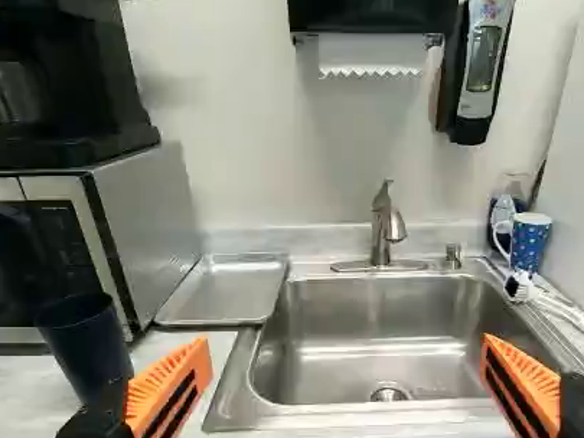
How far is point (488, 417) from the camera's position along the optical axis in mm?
397

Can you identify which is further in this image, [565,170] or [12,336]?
[565,170]

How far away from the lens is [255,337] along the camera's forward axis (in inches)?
24.00

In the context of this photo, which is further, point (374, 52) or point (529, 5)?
point (529, 5)

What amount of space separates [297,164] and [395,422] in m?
0.63

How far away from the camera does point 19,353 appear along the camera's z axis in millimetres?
618

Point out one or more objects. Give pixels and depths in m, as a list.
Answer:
- black coffee maker [49,22]: 0.549 m
- dark cup [88,345]: 0.436 m
- sink [366,343]: 0.796 m
- bench [6,404]: 0.513 m
- microwave [143,224]: 0.633 m

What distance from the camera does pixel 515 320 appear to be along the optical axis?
603 millimetres

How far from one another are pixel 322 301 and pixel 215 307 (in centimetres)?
24.8

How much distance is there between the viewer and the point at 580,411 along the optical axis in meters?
0.10

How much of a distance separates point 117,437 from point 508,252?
0.88 meters

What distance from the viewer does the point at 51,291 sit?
56.6 cm

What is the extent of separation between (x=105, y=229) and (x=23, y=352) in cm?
30.0

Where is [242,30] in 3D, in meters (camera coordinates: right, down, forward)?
(-0.098, -0.390, 0.795)

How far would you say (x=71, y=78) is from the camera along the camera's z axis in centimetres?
60.1

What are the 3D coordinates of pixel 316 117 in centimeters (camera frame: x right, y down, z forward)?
(6.0, -23.4, 83.6)

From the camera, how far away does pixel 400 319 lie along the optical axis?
2.593 feet

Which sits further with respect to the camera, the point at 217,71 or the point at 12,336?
the point at 217,71
